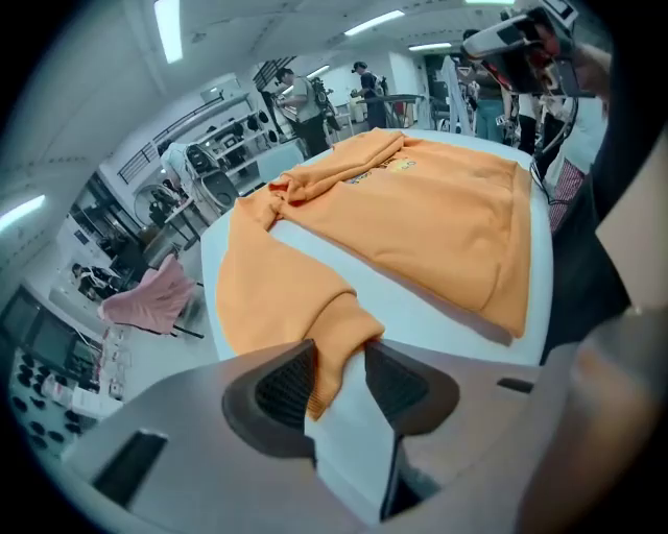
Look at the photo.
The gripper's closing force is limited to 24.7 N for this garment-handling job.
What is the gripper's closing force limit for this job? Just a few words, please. 24.7 N
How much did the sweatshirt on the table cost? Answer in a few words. Can't tell from the photo.
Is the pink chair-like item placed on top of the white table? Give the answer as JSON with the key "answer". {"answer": "no"}
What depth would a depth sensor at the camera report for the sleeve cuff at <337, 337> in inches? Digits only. 4.2
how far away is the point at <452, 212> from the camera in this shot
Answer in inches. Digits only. 5.9
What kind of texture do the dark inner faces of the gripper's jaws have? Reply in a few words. Ridged, grid-like texture
